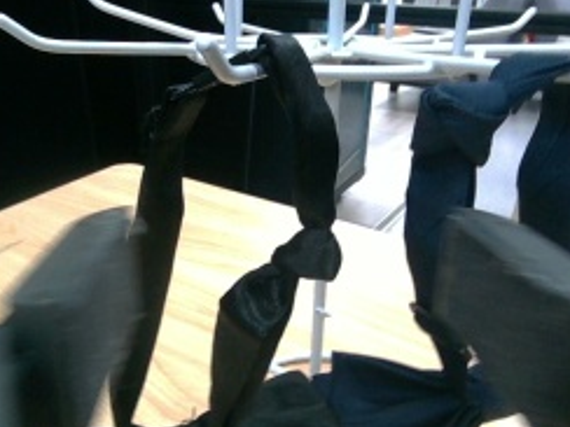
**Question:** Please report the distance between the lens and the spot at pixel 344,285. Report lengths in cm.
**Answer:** Depth: 40.2 cm.

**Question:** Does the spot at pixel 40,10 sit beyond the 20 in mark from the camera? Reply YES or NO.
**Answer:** YES

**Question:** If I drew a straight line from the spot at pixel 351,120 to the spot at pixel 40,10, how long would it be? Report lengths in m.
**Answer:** Best guess: 1.195 m.

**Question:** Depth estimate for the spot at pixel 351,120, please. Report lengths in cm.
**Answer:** Somewhere near 198.4 cm.

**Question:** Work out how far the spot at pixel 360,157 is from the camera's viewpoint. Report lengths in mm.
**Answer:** Somewhere near 2152 mm.

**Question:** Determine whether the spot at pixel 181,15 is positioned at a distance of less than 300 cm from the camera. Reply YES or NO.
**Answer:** YES

